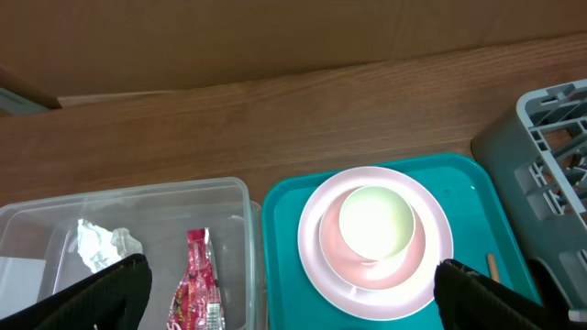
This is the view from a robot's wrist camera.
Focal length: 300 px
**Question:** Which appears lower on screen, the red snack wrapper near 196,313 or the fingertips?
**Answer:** the red snack wrapper near 196,313

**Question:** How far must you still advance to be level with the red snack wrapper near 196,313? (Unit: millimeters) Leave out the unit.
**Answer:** 171

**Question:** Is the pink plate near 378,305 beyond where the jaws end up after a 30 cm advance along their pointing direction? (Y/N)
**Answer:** N

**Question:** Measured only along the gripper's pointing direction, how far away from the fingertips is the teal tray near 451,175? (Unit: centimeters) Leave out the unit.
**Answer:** 28.5

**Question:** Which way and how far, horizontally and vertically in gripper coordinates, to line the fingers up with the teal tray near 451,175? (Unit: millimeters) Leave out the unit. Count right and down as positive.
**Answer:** (213, 116)

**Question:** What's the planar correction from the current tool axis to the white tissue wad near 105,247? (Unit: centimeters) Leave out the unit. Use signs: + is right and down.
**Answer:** (-23.1, 17.5)

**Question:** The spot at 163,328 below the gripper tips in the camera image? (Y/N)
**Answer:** Y

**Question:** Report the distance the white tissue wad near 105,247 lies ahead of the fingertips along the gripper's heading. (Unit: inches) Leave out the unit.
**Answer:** 8.2

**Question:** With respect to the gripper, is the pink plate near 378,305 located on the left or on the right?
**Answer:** right

